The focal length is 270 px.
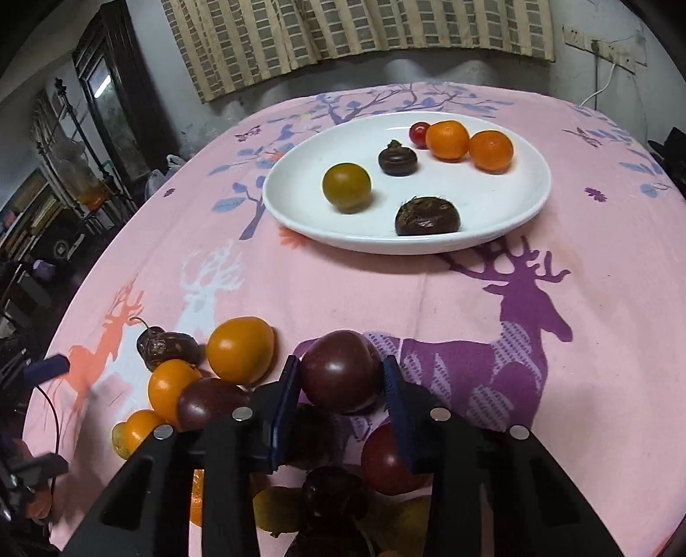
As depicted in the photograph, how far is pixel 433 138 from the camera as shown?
228 millimetres

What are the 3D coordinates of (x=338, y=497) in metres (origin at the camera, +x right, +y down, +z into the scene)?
(-0.002, 0.081, 0.077)

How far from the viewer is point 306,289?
17.6cm

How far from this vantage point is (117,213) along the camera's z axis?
173.3 centimetres

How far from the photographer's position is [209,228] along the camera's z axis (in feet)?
0.89

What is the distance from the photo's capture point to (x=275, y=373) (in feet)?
0.47

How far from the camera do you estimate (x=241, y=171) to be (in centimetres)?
35.2

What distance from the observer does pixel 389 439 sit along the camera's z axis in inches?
3.55

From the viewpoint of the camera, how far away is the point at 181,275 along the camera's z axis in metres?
0.23

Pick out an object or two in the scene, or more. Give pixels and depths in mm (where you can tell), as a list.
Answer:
- dark purple tomato (340, 377): 103 mm
- tall dark cabinet (108, 88)

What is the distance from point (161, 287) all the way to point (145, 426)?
0.16m

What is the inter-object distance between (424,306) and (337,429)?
8.1cm

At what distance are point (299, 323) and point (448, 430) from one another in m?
0.11

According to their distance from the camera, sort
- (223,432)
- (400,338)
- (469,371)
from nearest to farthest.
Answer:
(223,432) < (469,371) < (400,338)

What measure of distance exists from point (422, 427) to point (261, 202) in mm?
267

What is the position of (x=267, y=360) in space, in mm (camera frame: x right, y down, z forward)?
(-41, 44, 138)

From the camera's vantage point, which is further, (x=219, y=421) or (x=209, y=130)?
(x=209, y=130)

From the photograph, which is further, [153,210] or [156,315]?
[153,210]
